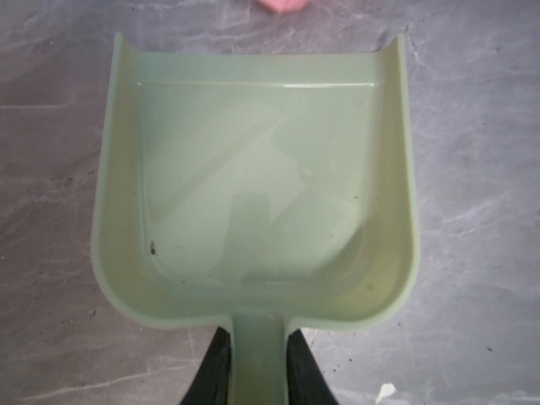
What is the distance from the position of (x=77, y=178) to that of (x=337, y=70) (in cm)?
14.7

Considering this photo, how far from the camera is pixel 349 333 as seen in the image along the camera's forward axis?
4.98 inches

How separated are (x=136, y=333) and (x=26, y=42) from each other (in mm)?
159

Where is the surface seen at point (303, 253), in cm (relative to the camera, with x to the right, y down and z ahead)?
(1.5, 2.2, 10.8)

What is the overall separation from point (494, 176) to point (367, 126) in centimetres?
6.9

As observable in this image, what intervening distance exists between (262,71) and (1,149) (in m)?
0.15

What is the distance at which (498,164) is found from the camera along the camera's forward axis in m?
0.12

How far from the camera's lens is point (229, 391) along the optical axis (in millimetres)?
75

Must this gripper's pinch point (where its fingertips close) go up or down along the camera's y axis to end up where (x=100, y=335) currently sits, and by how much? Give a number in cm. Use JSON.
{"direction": "down", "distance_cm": 2.3}

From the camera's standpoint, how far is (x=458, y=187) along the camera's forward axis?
0.12m

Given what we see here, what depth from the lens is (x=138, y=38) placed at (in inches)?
4.41

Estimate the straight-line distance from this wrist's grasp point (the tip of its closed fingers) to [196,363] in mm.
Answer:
61

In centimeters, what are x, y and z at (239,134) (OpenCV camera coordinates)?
(-1.5, -3.1, 10.9)

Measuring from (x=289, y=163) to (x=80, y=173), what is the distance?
0.11 m

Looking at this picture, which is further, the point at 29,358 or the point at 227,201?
the point at 29,358

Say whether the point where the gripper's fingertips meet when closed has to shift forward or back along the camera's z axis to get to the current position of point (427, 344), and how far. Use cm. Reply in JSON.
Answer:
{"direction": "forward", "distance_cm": 3.2}

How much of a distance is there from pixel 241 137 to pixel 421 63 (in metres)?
0.09

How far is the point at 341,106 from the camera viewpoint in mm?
112

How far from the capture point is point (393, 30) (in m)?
0.11

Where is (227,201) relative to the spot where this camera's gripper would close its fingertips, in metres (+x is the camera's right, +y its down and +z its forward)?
(-0.015, -0.050, 0.013)

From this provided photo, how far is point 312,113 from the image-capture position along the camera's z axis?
0.11m

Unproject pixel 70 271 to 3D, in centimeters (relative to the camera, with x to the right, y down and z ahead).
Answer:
(-11.3, 3.7, 12.3)

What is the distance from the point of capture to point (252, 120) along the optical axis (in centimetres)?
11.0
